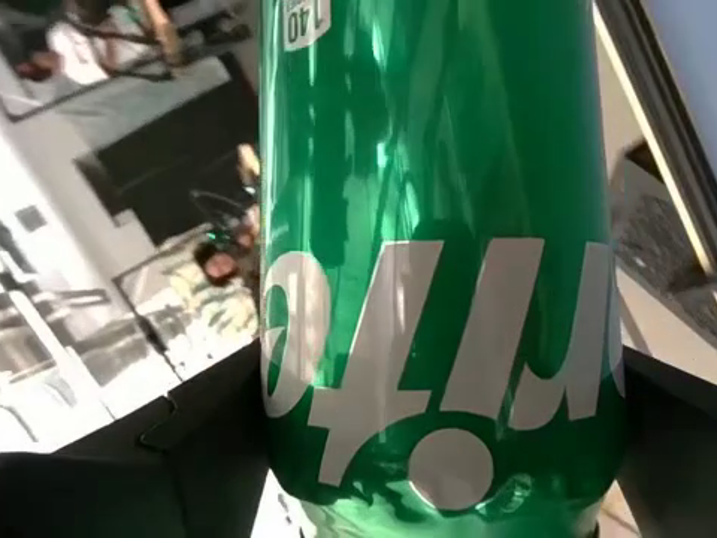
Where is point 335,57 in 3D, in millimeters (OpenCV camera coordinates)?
(-3, -32, 73)

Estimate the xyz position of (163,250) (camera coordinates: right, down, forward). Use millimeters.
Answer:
(-1362, -131, 3480)

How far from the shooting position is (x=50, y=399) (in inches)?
132.52

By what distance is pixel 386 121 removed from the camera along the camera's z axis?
0.070m

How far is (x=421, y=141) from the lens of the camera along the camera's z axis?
6.8 cm

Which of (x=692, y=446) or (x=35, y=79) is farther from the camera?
(x=35, y=79)

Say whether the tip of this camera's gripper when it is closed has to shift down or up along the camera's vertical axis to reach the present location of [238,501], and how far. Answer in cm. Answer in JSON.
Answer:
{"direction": "down", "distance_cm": 1.8}

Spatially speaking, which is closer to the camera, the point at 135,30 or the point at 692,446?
the point at 692,446

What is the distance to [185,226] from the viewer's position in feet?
11.413

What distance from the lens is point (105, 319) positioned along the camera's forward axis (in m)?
3.500

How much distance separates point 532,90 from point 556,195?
1.6 centimetres

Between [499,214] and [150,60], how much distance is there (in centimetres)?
369.7

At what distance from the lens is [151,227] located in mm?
3457

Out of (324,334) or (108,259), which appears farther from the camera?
(108,259)

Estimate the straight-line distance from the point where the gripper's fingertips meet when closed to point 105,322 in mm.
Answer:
3856

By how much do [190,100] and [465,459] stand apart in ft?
12.137

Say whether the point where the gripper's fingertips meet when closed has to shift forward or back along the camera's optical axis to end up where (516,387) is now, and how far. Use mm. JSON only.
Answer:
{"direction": "back", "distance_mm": 42}

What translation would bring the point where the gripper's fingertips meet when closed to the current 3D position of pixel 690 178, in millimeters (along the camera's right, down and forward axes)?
(239, -90, 245)

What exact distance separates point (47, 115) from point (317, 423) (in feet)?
12.989

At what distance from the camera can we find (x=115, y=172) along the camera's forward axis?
339.4 cm

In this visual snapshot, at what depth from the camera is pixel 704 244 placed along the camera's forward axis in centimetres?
38.0

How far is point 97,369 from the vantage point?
3.543 metres

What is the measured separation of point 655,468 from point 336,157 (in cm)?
7.2

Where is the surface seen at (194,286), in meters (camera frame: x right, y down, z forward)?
(-1.160, 0.123, 3.523)
